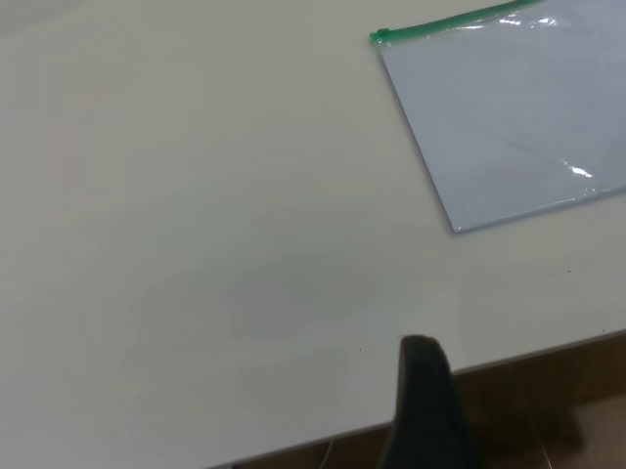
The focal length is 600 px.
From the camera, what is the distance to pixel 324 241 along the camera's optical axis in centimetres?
51.7

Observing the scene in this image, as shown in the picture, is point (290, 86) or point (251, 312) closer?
point (251, 312)

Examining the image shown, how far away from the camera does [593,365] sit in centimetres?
123.8

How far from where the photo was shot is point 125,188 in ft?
1.81

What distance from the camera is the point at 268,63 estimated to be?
1.987 ft

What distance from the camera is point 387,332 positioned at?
47.9 centimetres

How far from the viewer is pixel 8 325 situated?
1.637ft

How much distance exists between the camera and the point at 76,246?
52.7cm

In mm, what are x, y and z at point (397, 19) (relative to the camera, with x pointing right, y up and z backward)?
(80, 229, -620)

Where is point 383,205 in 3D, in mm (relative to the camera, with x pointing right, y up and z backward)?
(57, 32, -529)

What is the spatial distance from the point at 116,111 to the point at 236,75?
0.12 meters

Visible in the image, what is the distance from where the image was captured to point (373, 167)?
0.55 meters

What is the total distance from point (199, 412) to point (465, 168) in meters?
0.31

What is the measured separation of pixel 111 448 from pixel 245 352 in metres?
0.12

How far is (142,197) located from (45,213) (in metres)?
0.09

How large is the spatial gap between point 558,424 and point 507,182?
0.84 metres

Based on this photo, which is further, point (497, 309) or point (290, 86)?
point (290, 86)

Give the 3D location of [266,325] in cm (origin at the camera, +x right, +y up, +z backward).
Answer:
(-4.3, -6.9, -48.7)

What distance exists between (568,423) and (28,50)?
44.10 inches

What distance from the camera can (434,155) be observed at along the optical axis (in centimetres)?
54.6

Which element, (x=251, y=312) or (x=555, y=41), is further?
(x=555, y=41)
